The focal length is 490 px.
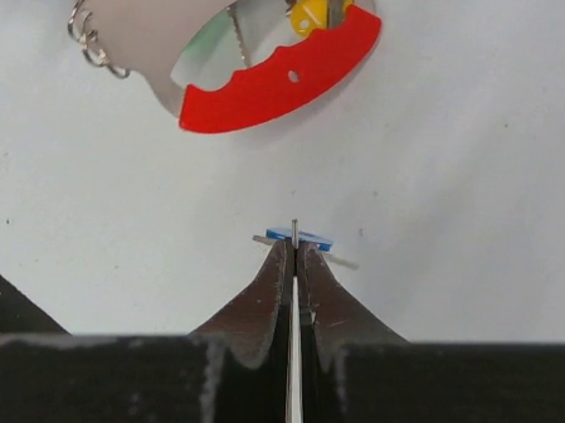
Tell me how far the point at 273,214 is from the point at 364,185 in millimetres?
49

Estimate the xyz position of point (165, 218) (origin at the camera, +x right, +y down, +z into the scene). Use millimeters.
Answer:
(-63, 4, 270)

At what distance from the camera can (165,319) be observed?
0.27 meters

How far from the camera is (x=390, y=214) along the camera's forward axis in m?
0.24

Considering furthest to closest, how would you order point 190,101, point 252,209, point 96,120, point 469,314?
point 96,120
point 252,209
point 469,314
point 190,101

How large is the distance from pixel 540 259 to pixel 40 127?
28.0 cm

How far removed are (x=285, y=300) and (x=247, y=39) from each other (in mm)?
202

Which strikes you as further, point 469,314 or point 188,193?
point 188,193

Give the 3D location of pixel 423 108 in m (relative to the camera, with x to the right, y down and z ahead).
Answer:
(0.071, -0.052, 0.243)

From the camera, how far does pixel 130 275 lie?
0.894ft

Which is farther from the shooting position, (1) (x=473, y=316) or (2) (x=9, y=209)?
(2) (x=9, y=209)

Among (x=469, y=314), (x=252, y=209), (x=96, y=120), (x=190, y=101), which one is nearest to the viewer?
(x=190, y=101)

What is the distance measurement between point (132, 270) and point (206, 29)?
0.14 metres

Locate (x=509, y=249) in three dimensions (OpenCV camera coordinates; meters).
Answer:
(0.108, 0.018, 0.230)

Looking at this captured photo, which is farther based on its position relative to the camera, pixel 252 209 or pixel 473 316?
pixel 252 209

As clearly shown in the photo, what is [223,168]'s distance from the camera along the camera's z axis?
264mm

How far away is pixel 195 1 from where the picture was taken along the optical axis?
0.21 metres

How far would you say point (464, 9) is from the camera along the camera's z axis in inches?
9.54

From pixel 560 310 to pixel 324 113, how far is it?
0.15 metres

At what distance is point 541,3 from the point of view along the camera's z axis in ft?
0.77

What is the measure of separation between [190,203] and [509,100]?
0.17 m

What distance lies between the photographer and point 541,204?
22.9 cm

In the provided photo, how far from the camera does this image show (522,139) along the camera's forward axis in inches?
9.14
